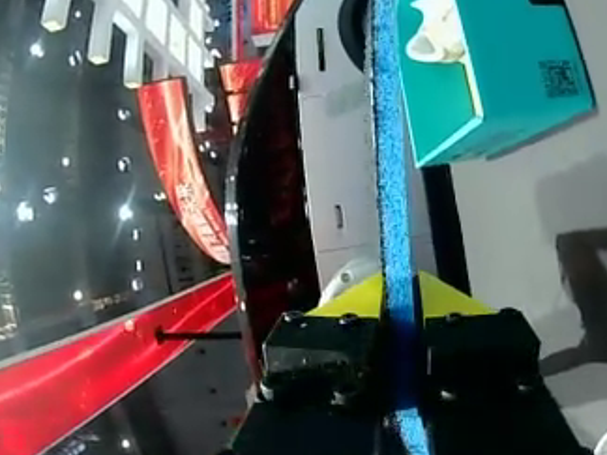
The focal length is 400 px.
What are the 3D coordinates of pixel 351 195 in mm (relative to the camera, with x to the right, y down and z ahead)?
(316, -213, 2622)

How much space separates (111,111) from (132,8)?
6.037 feet

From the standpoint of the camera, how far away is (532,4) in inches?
12.71

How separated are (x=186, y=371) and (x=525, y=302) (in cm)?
721.5

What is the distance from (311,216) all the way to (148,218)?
488.2 centimetres

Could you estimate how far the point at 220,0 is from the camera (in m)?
6.604

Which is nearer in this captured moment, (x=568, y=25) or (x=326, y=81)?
(x=568, y=25)

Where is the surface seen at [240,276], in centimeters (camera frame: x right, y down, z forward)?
(-45.4, 35.6, 282.3)

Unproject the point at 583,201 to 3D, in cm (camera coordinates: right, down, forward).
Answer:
(32.7, -1.6, 38.7)

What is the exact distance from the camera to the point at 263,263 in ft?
9.416

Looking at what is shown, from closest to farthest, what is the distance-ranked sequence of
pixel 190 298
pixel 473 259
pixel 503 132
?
1. pixel 503 132
2. pixel 473 259
3. pixel 190 298

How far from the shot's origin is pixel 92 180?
563.4cm

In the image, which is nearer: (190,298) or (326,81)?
(326,81)

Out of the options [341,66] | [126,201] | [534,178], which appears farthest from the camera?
[126,201]

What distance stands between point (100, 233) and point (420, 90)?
6.176m

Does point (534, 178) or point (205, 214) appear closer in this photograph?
point (534, 178)

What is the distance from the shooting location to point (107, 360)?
17.843 ft

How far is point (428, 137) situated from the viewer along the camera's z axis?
0.696 meters

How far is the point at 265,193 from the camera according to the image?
281.9cm

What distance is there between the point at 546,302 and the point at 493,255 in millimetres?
219

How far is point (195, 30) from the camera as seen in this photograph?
6741mm

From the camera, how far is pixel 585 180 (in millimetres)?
377

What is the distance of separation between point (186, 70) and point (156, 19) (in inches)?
45.43
